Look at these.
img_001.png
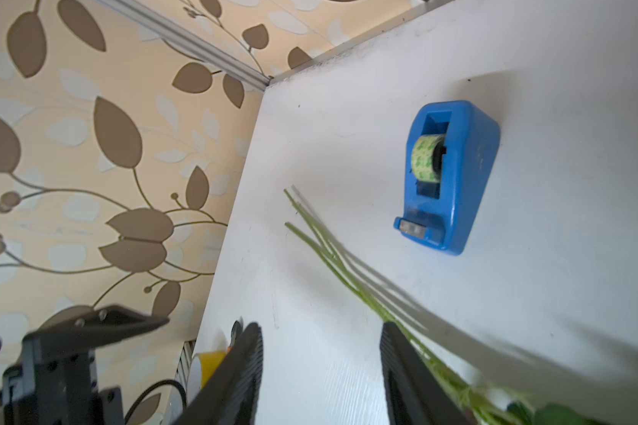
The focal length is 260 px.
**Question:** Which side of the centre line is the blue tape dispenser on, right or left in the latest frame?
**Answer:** right

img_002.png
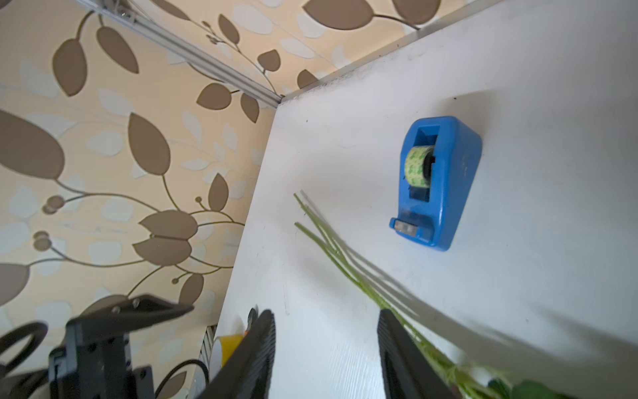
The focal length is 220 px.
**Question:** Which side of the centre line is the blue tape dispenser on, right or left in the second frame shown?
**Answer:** right

